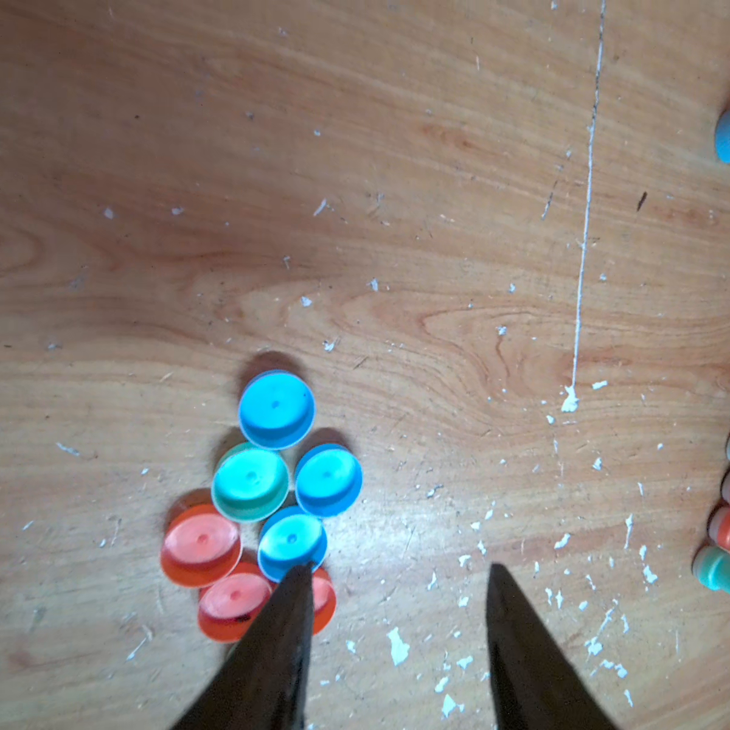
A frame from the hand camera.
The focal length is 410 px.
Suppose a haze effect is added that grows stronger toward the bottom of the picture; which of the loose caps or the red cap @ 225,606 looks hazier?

The red cap

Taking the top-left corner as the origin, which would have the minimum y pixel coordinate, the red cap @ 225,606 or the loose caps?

The loose caps

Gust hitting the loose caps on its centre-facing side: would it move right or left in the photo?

Left

